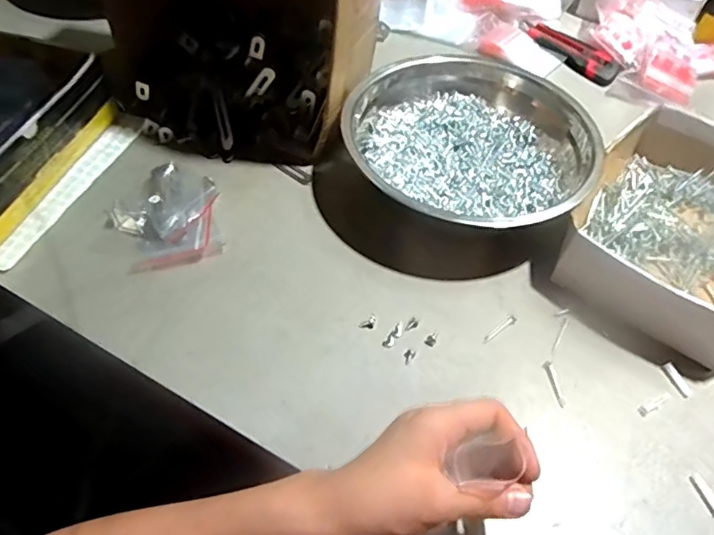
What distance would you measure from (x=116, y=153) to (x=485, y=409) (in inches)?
17.63

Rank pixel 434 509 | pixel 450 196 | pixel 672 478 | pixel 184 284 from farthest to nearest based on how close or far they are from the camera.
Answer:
1. pixel 450 196
2. pixel 184 284
3. pixel 672 478
4. pixel 434 509

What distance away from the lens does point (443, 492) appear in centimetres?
31.2

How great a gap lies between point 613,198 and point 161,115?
48.4 cm

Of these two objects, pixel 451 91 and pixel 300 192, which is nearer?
pixel 300 192

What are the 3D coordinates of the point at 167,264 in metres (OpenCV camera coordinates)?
(-0.168, -0.002, 0.492)

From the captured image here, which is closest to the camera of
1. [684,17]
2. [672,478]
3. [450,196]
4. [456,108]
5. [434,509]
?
[434,509]

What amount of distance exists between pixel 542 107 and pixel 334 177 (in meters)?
0.22

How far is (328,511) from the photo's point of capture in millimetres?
313

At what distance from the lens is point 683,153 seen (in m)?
0.59

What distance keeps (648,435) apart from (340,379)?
24.3 centimetres

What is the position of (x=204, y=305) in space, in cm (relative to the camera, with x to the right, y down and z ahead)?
(-12.9, 3.2, 47.2)

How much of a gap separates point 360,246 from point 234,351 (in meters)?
0.18

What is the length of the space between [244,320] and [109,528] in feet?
0.58

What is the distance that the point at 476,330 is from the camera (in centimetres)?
47.6

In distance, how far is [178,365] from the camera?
44.0cm

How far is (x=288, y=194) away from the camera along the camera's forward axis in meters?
0.56

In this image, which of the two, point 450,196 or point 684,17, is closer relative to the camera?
point 450,196

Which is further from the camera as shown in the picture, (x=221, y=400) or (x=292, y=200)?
(x=292, y=200)

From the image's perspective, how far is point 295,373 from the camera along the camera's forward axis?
1.460 ft

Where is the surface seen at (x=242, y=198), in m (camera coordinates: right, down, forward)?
(-0.112, -0.067, 0.540)

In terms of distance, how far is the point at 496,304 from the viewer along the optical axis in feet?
1.61

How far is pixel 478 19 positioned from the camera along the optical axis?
749 millimetres
